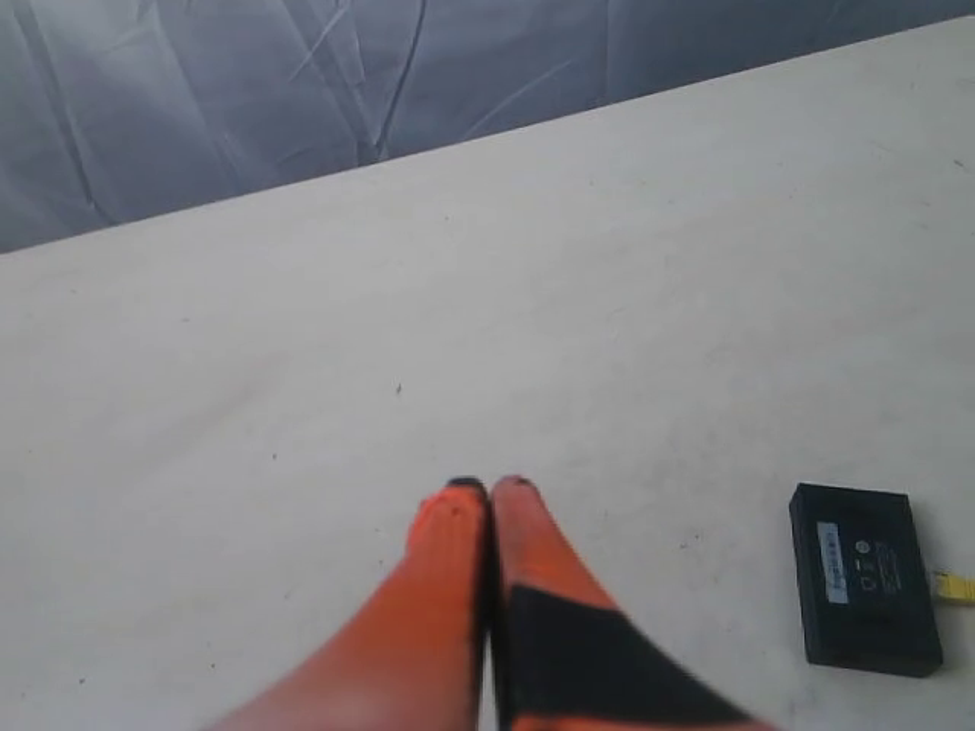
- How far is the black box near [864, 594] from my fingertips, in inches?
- ~11.9 in
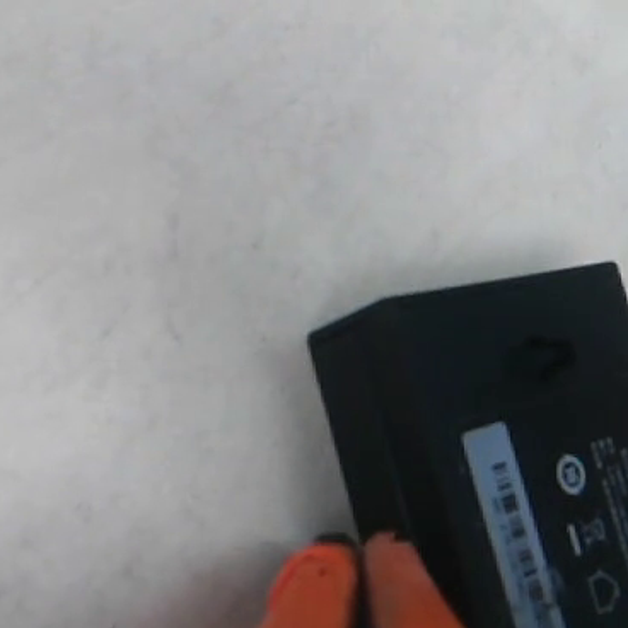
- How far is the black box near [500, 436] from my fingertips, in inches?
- ~1.2 in
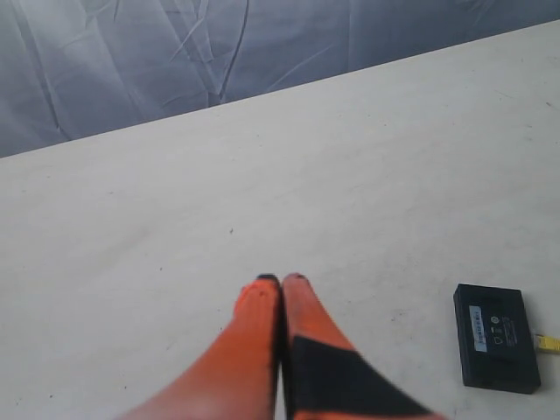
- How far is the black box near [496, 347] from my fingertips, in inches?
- ~12.1 in
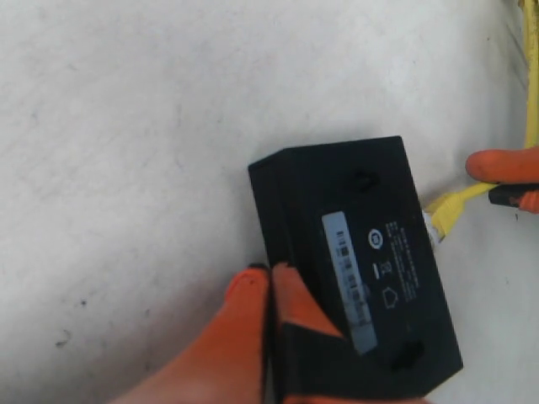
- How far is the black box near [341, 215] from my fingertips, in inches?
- ~1.2 in
